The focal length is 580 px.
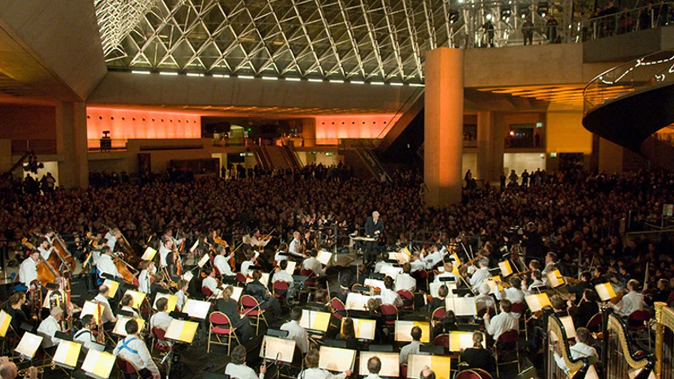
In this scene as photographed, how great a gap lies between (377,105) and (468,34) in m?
20.5

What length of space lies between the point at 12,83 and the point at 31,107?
15.6 metres

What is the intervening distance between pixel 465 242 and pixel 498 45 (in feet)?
34.8

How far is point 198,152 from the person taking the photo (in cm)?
4481

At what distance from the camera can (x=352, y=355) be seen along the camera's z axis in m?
7.81

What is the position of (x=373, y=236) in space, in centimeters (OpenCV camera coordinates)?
(107, 138, 1714)

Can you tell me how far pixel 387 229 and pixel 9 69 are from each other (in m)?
13.0

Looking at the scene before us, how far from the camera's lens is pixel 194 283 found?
44.7 ft

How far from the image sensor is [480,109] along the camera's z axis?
38656 mm

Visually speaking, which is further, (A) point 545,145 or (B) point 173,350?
(A) point 545,145

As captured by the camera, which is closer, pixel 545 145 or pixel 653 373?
pixel 653 373

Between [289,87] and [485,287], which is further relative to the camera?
[289,87]

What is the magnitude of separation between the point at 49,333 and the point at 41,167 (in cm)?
2097

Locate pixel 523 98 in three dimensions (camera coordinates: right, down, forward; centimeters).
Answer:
(978, -479, 3053)

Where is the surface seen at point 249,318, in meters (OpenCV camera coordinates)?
(-1.69, 2.49, 11.23)

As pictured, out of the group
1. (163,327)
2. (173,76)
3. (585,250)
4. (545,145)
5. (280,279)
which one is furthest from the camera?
(545,145)

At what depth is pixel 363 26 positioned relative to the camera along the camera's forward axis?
4369cm

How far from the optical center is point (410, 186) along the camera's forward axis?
30328 millimetres

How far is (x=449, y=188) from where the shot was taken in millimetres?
25062

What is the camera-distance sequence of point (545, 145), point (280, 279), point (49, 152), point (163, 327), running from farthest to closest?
1. point (545, 145)
2. point (49, 152)
3. point (280, 279)
4. point (163, 327)

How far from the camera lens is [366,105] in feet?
147

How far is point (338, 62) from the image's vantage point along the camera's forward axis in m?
44.7

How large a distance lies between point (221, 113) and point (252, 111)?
3656 millimetres
